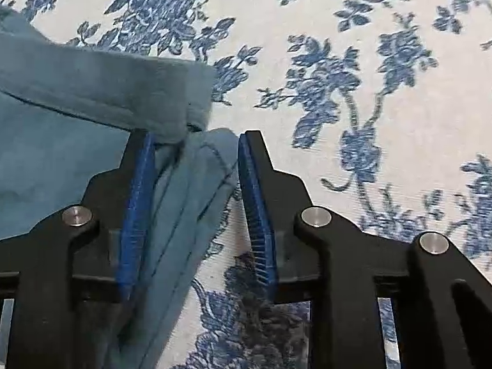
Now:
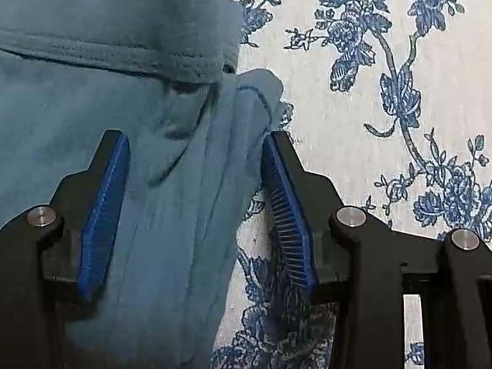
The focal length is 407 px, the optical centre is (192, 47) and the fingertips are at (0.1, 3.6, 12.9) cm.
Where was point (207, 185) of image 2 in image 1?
[163, 230]
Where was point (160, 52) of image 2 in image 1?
[136, 111]
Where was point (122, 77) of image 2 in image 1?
[104, 129]
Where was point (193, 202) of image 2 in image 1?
[151, 244]
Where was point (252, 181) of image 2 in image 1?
[208, 228]
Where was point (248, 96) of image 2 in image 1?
[205, 154]
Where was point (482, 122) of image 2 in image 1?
[441, 177]
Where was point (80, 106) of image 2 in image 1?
[69, 150]
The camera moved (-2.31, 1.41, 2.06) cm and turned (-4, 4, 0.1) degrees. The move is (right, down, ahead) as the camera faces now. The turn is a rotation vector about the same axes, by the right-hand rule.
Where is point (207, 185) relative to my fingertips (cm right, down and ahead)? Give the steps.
Match in image 1: (163, 230)
Lens distortion: noticeable, but triangulation still works here
Without the rotation = (163, 230) rotated by (4, -4, -0.1) degrees = (136, 198)
Parallax in x = 136 - 207 = -71 px
Pixels from centre = 136 - 192 = -56 px
Depth = (focal length × move right - pixels from centre × move ahead) / parallax = (407 × (-2.31) - (-56) × 2.06) / (-71) = (-940.17 - (-115.36)) / (-71) = -824.81 / (-71) = 11.6 cm
Right of the camera ≈ 0.5 cm
Down from the camera ≈ 4.1 cm
From the fingertips = (right, down, depth) - fingertips = (0.5, 4.1, 11.6) - (0.1, 3.6, 12.9) = (0.4, 0.5, -1.3) cm
Between the fingers? yes
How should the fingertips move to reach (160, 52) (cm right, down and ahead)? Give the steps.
Match in image 1: (136, 111)
Lens distortion: small
Without the rotation = (136, 111) rotated by (4, -4, -0.1) degrees = (107, 83)
Parallax in x = 107 - 160 = -53 px
Pixels from centre = 107 - 192 = -85 px
Depth = (focal length × move right - pixels from centre × move ahead) / parallax = (407 × (-2.31) - (-85) × 2.06) / (-53) = (-940.17 - (-175.1)) / (-53) = -765.07 / (-53) = 14.4 cm
Right of the camera = (x - centre x) × depth / focal length = (160 - 192) × 14.4 / 407 = -1.1 cm
Down from the camera = (y - centre y) × depth / focal length = (52 - 47) × 14.4 / 407 = 0.2 cm
From the fingertips = (right, down, depth) - fingertips = (-1.1, 0.2, 14.4) - (0.1, 3.6, 12.9) = (-1.2, -3.4, 1.5) cm
Between the fingers? no
